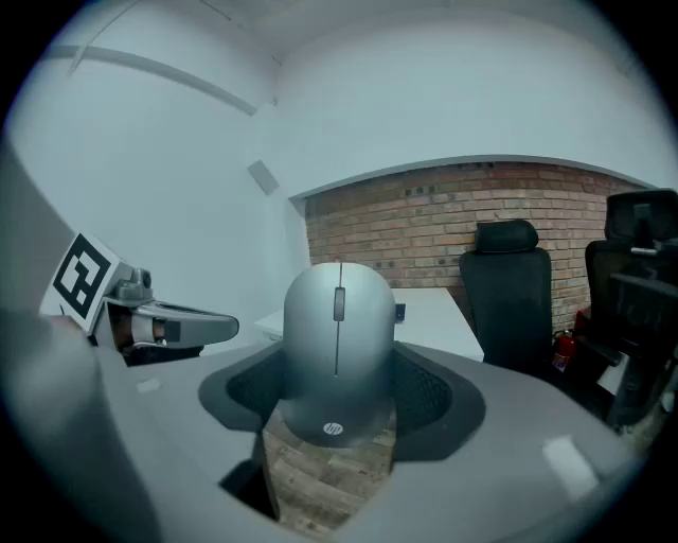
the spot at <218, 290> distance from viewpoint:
73.0 cm
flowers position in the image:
not visible
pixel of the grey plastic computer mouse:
<336, 349>
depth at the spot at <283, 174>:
95.9 cm
